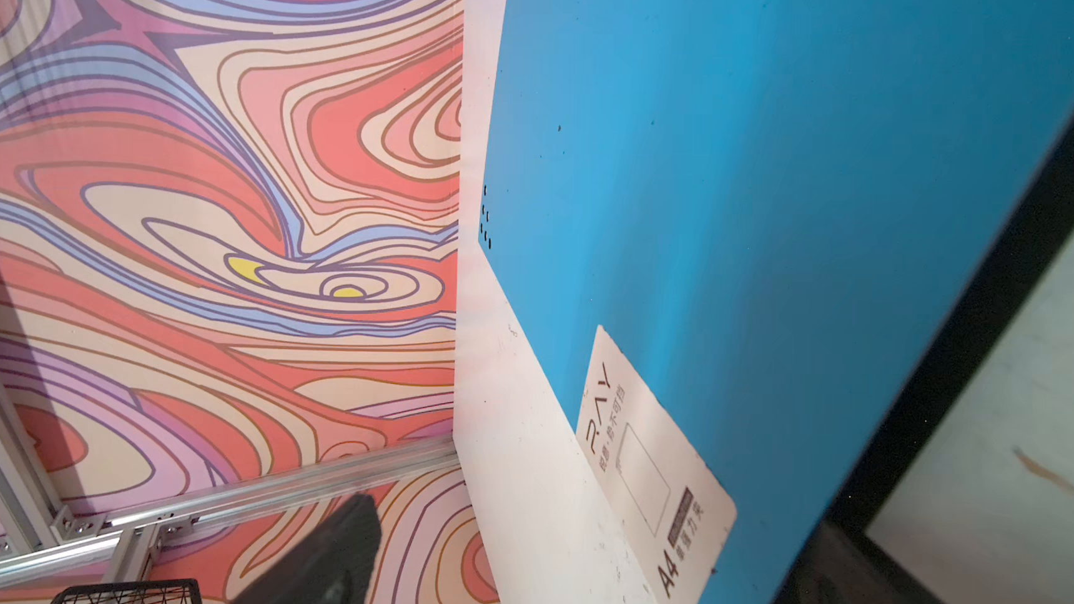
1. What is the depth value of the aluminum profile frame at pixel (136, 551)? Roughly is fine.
roughly 48 centimeters
